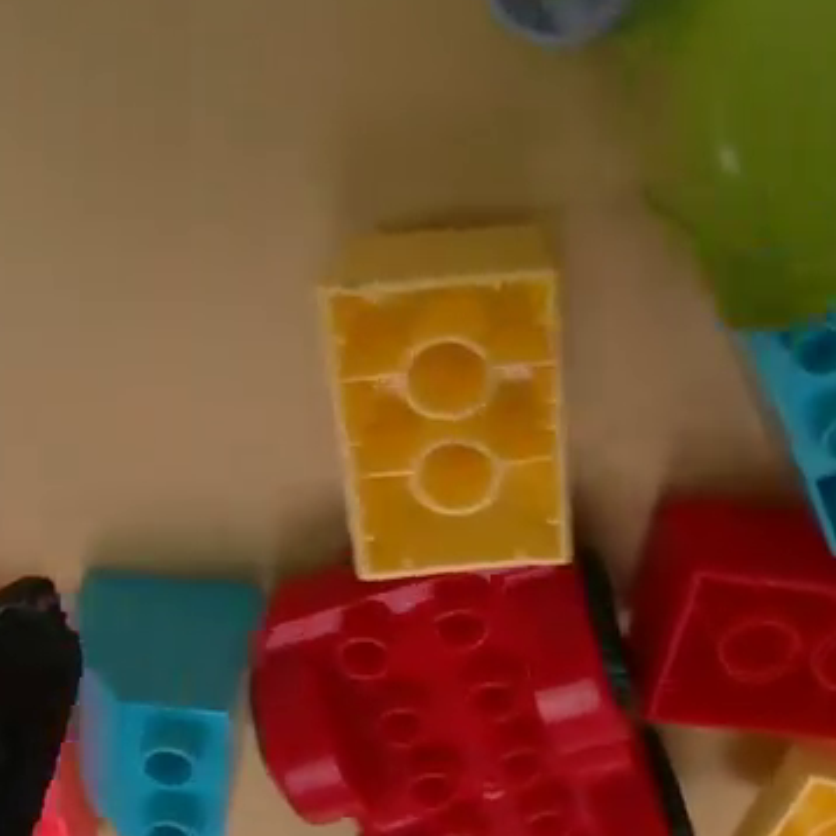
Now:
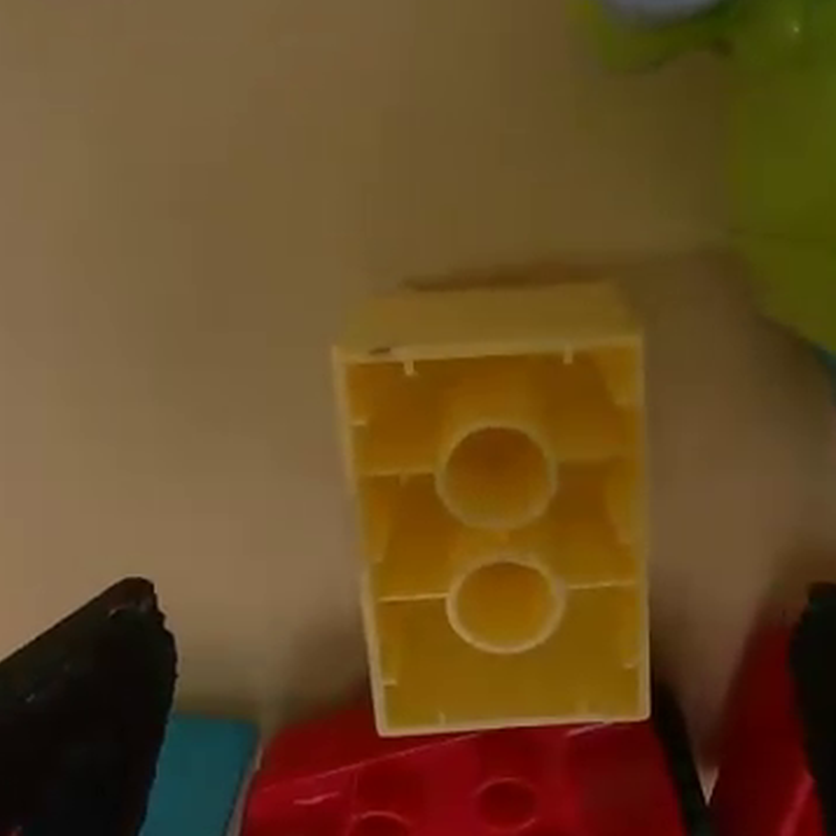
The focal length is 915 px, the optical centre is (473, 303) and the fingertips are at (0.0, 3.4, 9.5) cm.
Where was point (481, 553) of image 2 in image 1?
[437, 438]
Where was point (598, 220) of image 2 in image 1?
[531, 171]
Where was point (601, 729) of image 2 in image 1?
[533, 574]
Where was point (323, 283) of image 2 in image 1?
[308, 229]
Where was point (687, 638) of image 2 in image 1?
[607, 505]
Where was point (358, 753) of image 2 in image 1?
[344, 597]
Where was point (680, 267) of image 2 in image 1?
[599, 205]
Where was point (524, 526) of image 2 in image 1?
[469, 417]
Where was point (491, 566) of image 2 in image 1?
[445, 448]
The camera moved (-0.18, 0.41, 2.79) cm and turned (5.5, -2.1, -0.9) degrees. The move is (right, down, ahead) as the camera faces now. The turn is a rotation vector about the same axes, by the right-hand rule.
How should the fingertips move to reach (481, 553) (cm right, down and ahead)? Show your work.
Match in image 1: (437, 438)
Lens distortion: small
With the camera's turn undone = (437, 438) rotated by (-5.5, 2.1, 0.9) degrees = (467, 529)
Shift in y = 529 - 553 = -24 px
Pixels from centre = 529 - 303 = 226 px
Depth = (focal length * move down - pixels from centre * move ahead) / shift = (915 * 0.41 - 226 * 2.79) / (-24) = (375.15 - 630.54) / (-24) = -255.39 / (-24) = 10.6 cm
Right of the camera = (x - centre x) * depth / focal length = (481 - 473) * 10.6 / 915 = 0.1 cm
Down from the camera = (y - centre y) * depth / focal length = (553 - 303) * 10.6 / 915 = 2.9 cm
Offset = (right, down, depth) - fingertips = (0.1, 2.9, 10.6) - (0.0, 3.4, 9.5) = (0.1, -0.5, 1.1) cm
Would closing now pinch that exact spot? maybe
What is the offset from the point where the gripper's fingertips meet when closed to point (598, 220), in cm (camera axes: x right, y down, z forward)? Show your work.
Match in image 1: (531, 171)
Lens distortion: small
With the camera's turn undone = (531, 171) rotated by (-5.5, 2.1, 0.9) degrees = (565, 261)
Shift in y = 261 - 220 = 41 px
Pixels from centre = 261 - 303 = -42 px
Depth = (focal length * move down - pixels from centre * move ahead) / shift = (915 * 0.41 - (-42) * 2.79) / 41 = (375.15 - (-117.18)) / 41 = 492.33 / 41 = 12.0 cm
Right of the camera = (x - centre x) * depth / focal length = (598 - 473) * 12.0 / 915 = 1.6 cm
Down from the camera = (y - centre y) * depth / focal length = (220 - 303) * 12.0 / 915 = -1.1 cm
Offset = (right, down, depth) - fingertips = (1.6, -1.1, 12.0) - (0.0, 3.4, 9.5) = (1.6, -4.5, 2.5) cm
Would closing now pinch that exact spot? no
